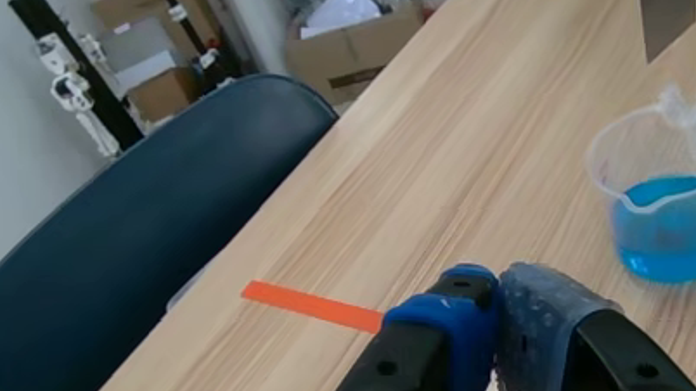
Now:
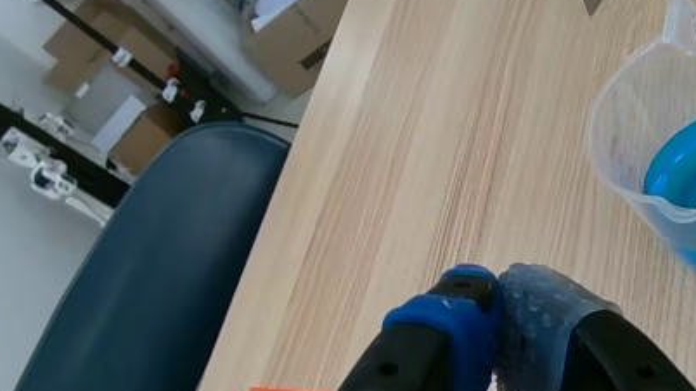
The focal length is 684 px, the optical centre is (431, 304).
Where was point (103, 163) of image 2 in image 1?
[120, 97]
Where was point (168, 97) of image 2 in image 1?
[204, 63]
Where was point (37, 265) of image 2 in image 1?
[25, 163]
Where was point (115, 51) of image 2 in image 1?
[173, 4]
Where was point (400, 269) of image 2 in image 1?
[408, 226]
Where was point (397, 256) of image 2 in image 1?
[407, 217]
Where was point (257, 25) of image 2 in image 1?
[304, 33]
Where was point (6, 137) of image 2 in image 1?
[44, 39]
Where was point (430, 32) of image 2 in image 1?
[482, 71]
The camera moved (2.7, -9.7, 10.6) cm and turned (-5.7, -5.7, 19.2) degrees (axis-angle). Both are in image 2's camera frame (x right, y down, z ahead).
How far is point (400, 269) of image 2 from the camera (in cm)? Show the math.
Match in image 1: (408, 226)
Lens distortion: small
With the camera's turn undone = (408, 226) rotated by (5.7, 5.7, -19.2) degrees = (439, 158)
Disparity in y = 158 - 269 = -111 px
Pixels from centre = 158 - 304 = -146 px
Depth = (focal length × move down - pixels from centre × move ahead) / disparity = (684 × (-9.7) - (-146) × 10.6) / (-111) = (-6634.8 - (-1547.6)) / (-111) = -5087.2 / (-111) = 45.8 cm
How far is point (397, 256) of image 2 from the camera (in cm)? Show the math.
Match in image 1: (407, 217)
Lens distortion: small
With the camera's turn undone = (407, 217) rotated by (5.7, 5.7, -19.2) degrees = (435, 150)
Disparity in y = 150 - 256 = -106 px
Pixels from centre = 150 - 304 = -154 px
Depth = (focal length × move down - pixels from centre × move ahead) / disparity = (684 × (-9.7) - (-154) × 10.6) / (-106) = (-6634.8 - (-1632.4)) / (-106) = -5002.4 / (-106) = 47.2 cm
